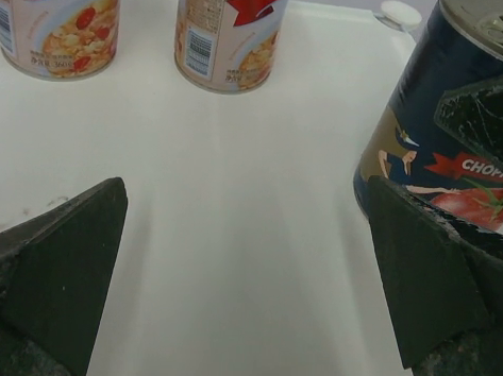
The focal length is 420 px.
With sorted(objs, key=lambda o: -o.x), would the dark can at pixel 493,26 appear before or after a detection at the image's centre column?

before

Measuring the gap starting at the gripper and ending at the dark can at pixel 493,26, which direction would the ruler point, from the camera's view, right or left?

right

